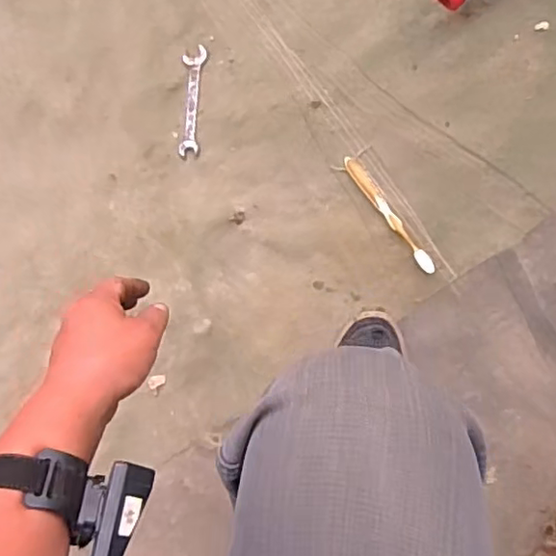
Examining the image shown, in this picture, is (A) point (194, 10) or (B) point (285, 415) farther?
(A) point (194, 10)

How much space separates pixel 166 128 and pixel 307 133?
195 millimetres

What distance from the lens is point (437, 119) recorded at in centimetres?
74.2

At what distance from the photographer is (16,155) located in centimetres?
86.1

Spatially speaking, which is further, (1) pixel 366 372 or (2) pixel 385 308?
(2) pixel 385 308

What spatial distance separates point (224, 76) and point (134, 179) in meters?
0.18

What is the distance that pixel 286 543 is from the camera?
270 mm

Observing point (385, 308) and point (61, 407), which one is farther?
point (385, 308)

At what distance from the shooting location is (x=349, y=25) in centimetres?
76.4

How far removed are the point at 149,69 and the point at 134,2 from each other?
96 millimetres

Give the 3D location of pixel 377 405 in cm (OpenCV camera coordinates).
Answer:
(4.5, 5.8, 27.1)

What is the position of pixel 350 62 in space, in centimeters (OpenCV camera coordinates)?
(9.3, -27.5, 76.2)

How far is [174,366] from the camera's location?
78.4cm

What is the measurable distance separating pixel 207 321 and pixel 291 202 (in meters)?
0.19

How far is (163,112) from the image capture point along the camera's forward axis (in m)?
0.82

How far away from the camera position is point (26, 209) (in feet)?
2.79

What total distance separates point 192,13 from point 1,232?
39.6 centimetres

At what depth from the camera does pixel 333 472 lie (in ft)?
0.85

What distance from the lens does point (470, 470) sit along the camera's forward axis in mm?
284

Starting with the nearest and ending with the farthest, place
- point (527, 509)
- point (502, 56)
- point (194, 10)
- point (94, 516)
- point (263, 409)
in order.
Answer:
point (263, 409) → point (94, 516) → point (527, 509) → point (502, 56) → point (194, 10)

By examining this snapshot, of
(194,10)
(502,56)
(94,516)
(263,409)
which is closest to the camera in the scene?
(263,409)

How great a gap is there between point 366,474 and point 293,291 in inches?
20.26

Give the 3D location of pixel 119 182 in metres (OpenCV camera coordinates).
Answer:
(-0.214, -0.129, 0.832)
